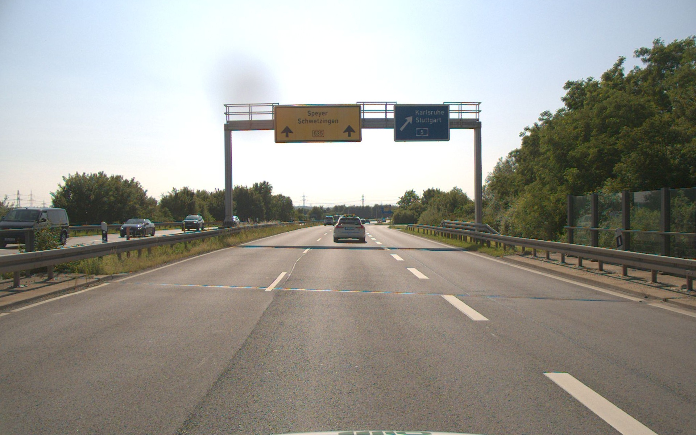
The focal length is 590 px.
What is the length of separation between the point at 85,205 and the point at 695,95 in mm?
50578

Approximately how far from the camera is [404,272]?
16.1m

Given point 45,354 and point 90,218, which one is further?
point 90,218

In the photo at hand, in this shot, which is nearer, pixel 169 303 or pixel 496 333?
pixel 496 333

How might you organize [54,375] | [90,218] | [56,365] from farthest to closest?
[90,218], [56,365], [54,375]

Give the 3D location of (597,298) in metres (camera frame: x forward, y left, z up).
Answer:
(11.45, -4.76, -1.57)

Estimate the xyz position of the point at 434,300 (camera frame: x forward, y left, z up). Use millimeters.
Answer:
(10795, -1487, -1527)

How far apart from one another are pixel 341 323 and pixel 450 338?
5.59 feet

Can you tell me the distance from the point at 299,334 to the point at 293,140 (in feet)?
93.1

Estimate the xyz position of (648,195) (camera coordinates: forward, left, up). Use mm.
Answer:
(26735, -13461, 803)

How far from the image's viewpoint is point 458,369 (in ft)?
19.6

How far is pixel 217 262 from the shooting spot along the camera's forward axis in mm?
18490

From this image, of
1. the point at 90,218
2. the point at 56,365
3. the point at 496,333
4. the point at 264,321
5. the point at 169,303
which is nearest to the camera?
the point at 56,365

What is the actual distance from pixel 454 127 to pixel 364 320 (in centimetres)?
2849

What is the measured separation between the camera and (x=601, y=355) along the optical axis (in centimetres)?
652

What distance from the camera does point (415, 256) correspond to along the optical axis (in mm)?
22505

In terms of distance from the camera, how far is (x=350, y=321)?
855 centimetres

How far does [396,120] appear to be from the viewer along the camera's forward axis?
35435 millimetres

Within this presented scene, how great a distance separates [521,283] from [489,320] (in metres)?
5.53

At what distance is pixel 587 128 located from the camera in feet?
121

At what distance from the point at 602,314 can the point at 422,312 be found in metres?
2.87

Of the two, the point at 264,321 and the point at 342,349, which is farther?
the point at 264,321

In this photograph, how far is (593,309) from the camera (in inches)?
391
